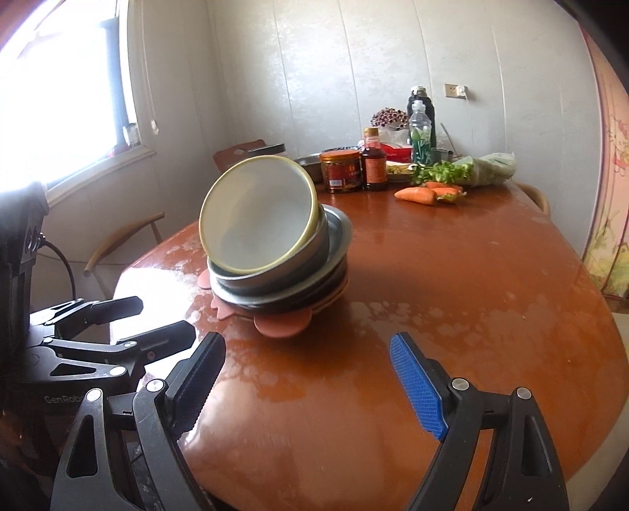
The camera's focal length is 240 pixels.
What's the depth to the yellow-rimmed white bowl at (256, 216) in mm? Tell me briefly.

222 millimetres from the camera.

Work out how far the orange animal-shaped plate at (281, 326) is from the camera's viewpoint. In mm, please. Tell me briefly.

Somewhere near 184 millimetres.

How far from the camera would you say the grey metal bowl at (275, 271) is in mm? Tell me briefly.

Around 176 millimetres.

Give the depth of the sauce bottle at (374, 161) relative to the camera. In mm, please. Tell me briefly.

It's 507 millimetres away.

How far would I have to move to get from the grey metal bowl at (275, 271) to the sauce bottle at (374, 161) in a straight line in mm? Tell me briefly.

That's roughly 448 millimetres.

Which is the far one, the red-lidded jar at (341, 171) or the point at (234, 327)? Tell me briefly.

The red-lidded jar at (341, 171) sits farther back.

